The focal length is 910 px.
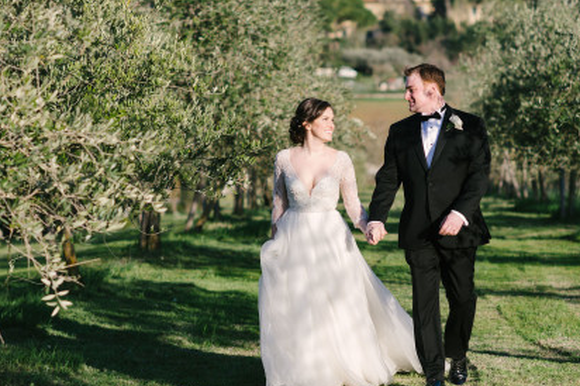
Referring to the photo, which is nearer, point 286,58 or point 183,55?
point 183,55

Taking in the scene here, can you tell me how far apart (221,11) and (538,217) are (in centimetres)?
2063

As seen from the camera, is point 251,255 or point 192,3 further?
point 251,255

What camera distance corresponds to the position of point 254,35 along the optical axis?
797 inches

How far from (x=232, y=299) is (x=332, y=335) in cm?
756

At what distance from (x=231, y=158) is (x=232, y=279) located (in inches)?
246

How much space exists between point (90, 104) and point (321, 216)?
3.08m

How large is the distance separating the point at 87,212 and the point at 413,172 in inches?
125

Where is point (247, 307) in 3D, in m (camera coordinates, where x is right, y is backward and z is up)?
(-0.72, -15.35, -1.93)

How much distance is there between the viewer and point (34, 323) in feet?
45.3

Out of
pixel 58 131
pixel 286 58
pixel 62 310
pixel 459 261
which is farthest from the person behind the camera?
pixel 286 58

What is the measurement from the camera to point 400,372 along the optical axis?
9.77 meters

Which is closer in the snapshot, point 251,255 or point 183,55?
point 183,55

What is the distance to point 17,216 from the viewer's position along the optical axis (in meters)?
6.90

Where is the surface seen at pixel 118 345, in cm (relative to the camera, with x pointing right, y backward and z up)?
(-228, -1229, -204)

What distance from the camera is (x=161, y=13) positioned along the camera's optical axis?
682 inches

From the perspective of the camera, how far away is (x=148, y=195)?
749cm

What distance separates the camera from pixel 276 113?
21018 millimetres

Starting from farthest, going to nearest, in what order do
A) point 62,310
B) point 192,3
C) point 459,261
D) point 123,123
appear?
1. point 192,3
2. point 62,310
3. point 123,123
4. point 459,261

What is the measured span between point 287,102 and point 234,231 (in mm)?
7231

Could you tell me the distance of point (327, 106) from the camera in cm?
931

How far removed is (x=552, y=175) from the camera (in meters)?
43.5

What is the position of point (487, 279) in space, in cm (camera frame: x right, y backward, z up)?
(403, -1838, -176)
